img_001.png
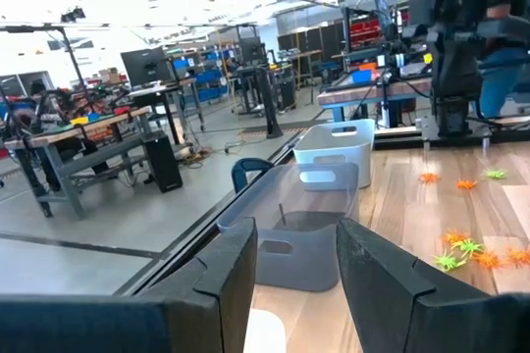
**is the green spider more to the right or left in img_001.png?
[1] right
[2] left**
[1] right

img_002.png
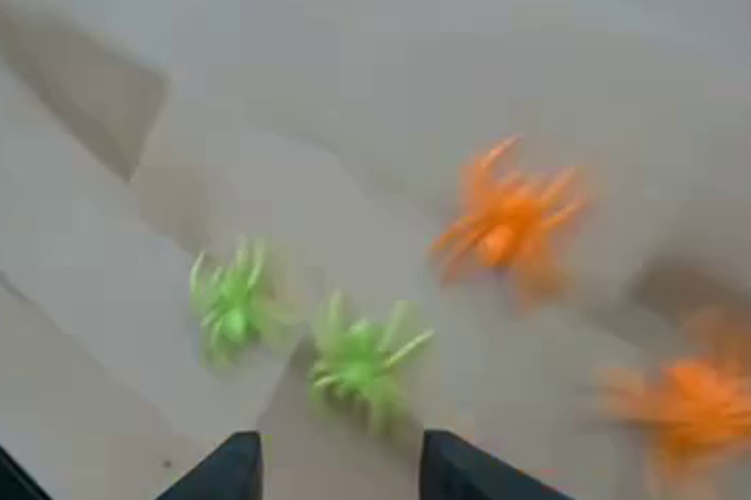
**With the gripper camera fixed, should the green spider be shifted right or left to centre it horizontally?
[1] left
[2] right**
[2] right

